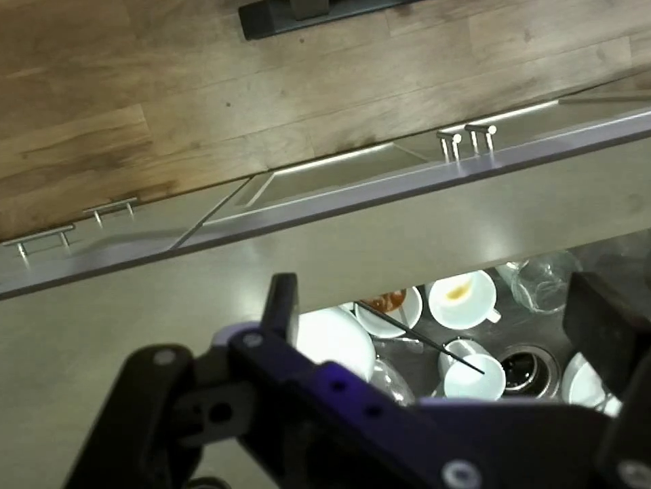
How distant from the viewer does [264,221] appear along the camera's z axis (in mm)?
635

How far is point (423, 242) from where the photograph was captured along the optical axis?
1.945ft

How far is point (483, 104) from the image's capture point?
1643 mm

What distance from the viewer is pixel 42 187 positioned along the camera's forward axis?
67.37 inches

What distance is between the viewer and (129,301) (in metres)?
0.609

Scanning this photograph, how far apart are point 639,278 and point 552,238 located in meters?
0.277

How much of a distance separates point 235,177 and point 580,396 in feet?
4.173

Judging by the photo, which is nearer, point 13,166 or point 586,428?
point 586,428

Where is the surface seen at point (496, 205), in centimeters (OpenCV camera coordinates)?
(20.2, -4.6, 58.1)

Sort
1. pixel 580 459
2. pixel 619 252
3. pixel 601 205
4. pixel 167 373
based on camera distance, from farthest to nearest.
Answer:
pixel 619 252 > pixel 601 205 > pixel 167 373 > pixel 580 459

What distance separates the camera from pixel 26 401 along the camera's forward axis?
0.645 m

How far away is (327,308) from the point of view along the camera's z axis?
65.2cm

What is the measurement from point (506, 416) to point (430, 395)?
0.711 m

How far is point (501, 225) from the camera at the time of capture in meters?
0.587

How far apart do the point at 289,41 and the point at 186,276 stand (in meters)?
1.207

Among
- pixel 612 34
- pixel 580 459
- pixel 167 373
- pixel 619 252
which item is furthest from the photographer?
pixel 612 34

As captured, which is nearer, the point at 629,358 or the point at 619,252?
the point at 629,358

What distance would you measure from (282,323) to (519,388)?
0.751 m

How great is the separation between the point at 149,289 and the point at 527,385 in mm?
581

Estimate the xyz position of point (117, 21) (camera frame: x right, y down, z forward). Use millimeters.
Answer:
(-647, -695, 1577)

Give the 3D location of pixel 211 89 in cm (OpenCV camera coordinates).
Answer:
(-37.0, -50.1, 162.9)

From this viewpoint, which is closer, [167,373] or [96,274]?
[167,373]

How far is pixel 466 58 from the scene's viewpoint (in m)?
1.608
